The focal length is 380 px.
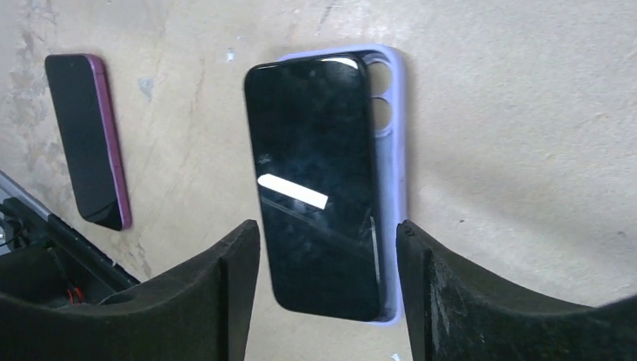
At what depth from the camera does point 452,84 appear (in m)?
0.175

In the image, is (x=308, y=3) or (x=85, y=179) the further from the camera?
(x=85, y=179)

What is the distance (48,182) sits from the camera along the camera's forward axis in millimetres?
389

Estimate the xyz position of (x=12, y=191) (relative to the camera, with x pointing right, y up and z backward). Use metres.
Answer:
(-0.343, -0.013, -0.431)

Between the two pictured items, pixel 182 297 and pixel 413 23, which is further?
pixel 413 23

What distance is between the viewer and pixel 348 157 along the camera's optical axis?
196mm

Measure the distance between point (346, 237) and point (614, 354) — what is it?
0.173 metres

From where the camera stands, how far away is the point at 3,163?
0.430 metres

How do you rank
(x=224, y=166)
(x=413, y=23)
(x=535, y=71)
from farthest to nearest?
(x=224, y=166)
(x=413, y=23)
(x=535, y=71)

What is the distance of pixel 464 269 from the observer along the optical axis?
0.301ft

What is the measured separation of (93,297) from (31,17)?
260mm

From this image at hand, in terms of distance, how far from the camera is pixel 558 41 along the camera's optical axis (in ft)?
0.492

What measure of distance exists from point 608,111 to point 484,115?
1.86 inches

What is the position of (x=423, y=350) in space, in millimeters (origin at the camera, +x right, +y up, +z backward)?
(29, -47, -103)

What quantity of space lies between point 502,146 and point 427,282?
3.94 inches

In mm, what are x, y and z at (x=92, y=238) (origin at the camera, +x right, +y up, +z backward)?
(-221, -57, -374)

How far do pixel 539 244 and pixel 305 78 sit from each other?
0.139 m

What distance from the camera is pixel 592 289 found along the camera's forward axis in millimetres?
164

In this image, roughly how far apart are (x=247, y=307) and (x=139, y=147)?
222 millimetres

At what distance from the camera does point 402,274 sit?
0.131 metres

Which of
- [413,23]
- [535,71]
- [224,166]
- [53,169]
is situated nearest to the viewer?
[535,71]

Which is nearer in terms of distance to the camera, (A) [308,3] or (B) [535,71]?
(B) [535,71]

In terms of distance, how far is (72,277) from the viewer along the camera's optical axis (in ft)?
1.255
